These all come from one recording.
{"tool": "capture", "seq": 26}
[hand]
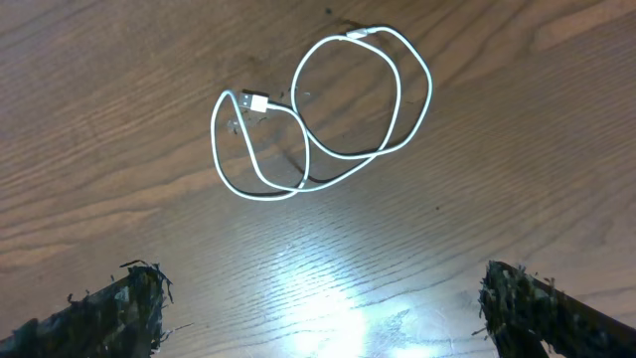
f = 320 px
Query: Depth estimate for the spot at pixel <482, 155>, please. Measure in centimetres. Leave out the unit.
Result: 28.0
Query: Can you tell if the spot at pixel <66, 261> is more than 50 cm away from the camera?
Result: No
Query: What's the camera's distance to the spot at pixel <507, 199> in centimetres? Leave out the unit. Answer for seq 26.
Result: 28.4
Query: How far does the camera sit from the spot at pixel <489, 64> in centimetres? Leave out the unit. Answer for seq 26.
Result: 26.9
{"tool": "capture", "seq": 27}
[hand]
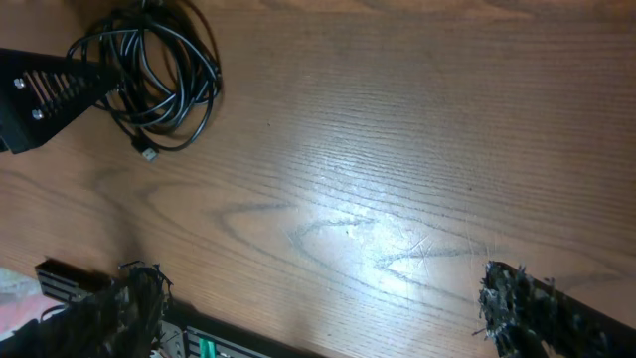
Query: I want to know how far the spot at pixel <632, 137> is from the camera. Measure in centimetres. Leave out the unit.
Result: 22.0
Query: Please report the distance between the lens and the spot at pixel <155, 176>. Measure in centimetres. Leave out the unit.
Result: 38.7
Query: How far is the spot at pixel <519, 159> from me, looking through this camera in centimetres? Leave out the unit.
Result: 24.8
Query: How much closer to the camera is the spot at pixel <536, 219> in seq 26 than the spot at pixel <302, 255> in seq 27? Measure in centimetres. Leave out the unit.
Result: 6.7
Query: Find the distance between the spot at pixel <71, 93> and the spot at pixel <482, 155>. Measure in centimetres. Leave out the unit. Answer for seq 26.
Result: 38.7
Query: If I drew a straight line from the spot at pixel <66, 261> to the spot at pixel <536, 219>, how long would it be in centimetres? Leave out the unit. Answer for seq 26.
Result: 46.5
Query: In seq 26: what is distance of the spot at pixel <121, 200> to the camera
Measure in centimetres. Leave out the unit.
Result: 32.0
